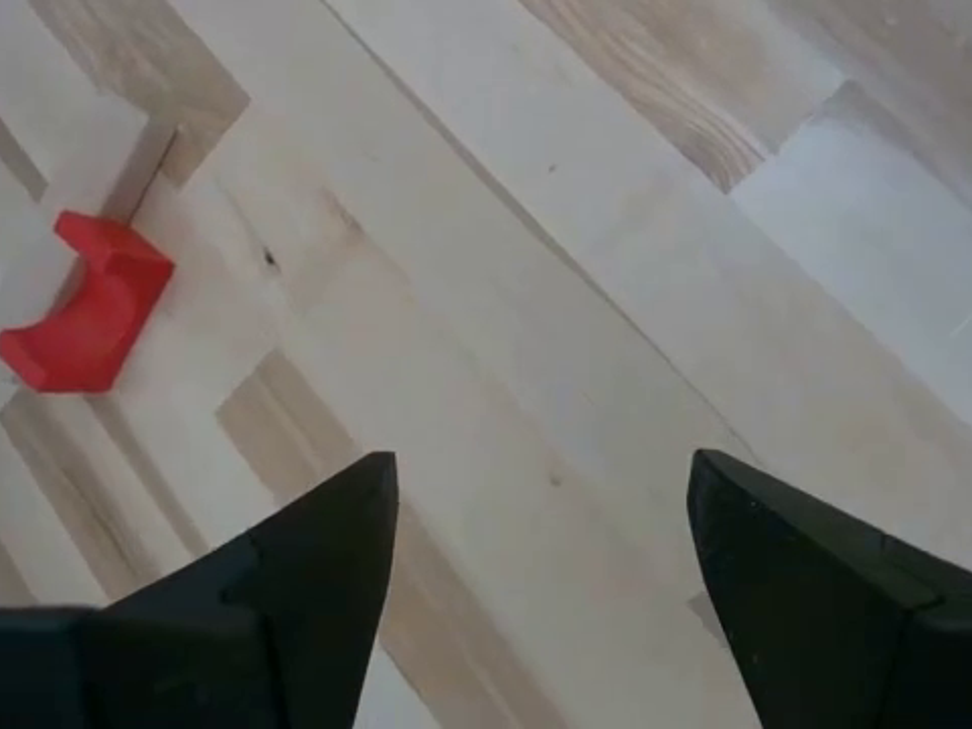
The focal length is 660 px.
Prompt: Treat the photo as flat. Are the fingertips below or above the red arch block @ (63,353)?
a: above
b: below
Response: b: below

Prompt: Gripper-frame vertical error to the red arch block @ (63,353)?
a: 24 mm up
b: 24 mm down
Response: b: 24 mm down

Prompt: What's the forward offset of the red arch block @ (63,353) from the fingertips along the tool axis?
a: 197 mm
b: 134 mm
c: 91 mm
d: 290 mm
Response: b: 134 mm

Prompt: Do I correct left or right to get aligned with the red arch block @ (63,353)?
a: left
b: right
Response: a: left

